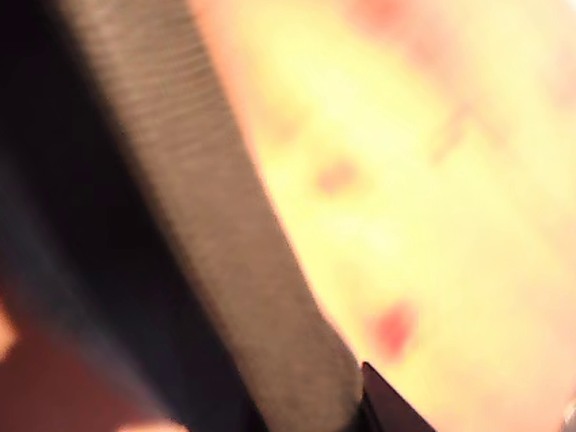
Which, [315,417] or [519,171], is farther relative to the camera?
[519,171]

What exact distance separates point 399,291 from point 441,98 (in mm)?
163

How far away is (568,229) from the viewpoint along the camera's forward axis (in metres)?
0.511

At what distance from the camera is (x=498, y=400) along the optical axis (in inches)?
17.17

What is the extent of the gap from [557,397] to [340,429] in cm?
42.8

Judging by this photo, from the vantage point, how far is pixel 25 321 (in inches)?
12.53

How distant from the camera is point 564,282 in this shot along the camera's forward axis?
49.4 cm

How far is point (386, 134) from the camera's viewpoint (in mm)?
449

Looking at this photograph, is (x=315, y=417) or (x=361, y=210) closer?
(x=315, y=417)

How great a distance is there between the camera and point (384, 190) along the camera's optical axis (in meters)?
0.436

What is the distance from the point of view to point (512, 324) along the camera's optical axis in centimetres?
46.0

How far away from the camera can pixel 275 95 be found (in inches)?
16.37

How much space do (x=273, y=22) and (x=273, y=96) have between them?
0.177 feet

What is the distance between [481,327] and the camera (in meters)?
0.446

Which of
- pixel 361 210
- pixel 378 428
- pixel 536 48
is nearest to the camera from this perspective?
pixel 378 428

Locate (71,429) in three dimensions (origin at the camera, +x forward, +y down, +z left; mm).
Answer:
(315, 108, 108)

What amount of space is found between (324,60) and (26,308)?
9.90 inches

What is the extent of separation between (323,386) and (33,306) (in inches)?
10.19

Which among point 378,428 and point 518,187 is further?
point 518,187

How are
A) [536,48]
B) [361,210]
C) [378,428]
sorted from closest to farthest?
[378,428], [361,210], [536,48]

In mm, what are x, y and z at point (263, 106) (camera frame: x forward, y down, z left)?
(409, -72, 16)

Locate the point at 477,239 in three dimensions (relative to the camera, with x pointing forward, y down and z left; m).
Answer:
(0.464, 0.018, -0.146)

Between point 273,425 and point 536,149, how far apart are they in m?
0.481
